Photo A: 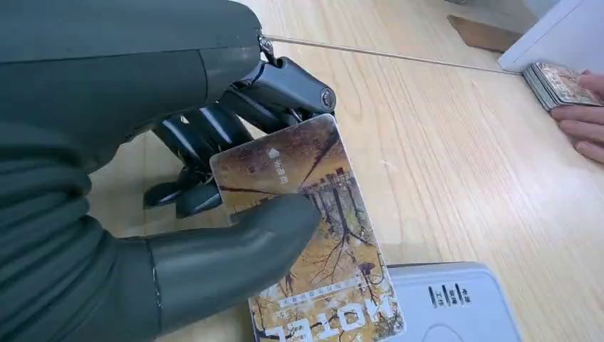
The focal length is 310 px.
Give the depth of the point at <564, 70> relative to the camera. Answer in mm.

About 376 millimetres

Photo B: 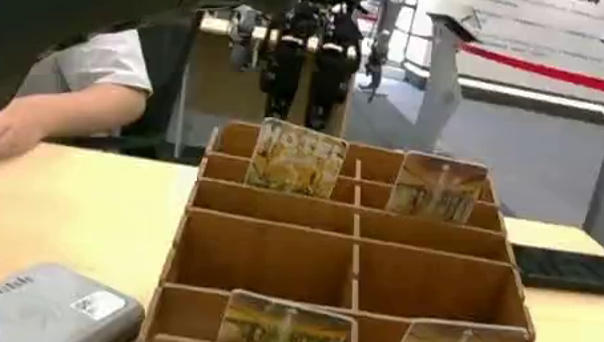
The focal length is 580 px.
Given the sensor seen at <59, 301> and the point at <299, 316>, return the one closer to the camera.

The point at <299, 316>

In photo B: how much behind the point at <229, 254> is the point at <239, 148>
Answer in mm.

About 56 millimetres

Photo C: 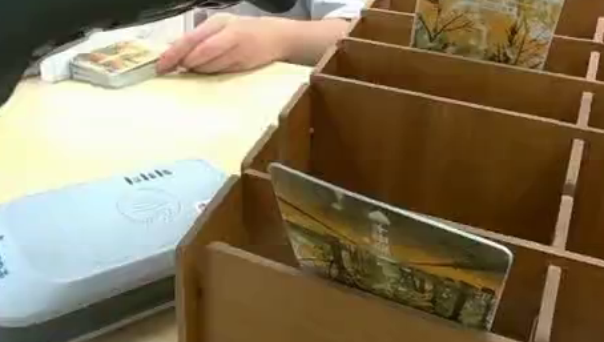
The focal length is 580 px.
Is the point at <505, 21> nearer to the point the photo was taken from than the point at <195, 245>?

No

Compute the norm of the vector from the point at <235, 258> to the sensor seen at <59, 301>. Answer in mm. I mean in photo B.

About 106 millimetres

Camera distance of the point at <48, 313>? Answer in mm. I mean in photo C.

About 213 millimetres

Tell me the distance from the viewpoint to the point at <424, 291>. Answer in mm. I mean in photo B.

About 340 millimetres

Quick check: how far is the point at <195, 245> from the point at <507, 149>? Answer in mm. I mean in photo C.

About 103 millimetres

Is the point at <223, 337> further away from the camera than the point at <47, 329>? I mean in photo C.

No

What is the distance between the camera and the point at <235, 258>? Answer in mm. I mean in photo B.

About 334 millimetres

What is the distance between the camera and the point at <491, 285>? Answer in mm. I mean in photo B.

About 338 millimetres

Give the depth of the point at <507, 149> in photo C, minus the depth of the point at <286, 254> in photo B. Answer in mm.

-147 millimetres

